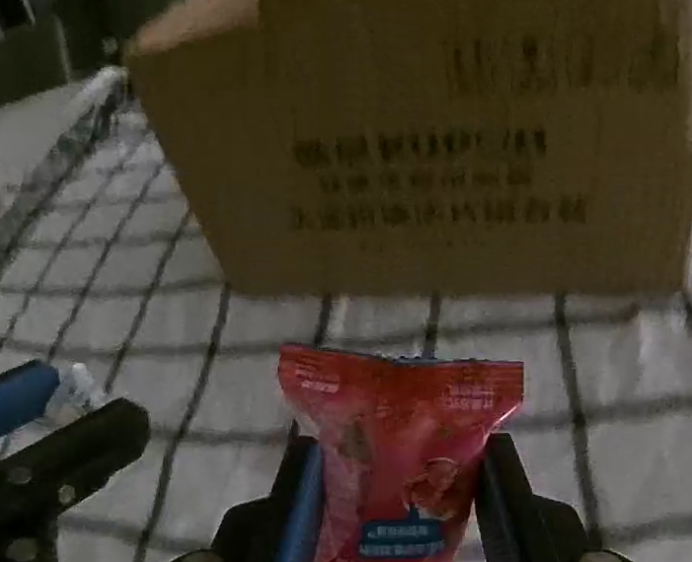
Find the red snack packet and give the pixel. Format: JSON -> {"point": [400, 495]}
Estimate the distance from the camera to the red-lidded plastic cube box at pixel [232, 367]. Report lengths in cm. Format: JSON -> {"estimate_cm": null}
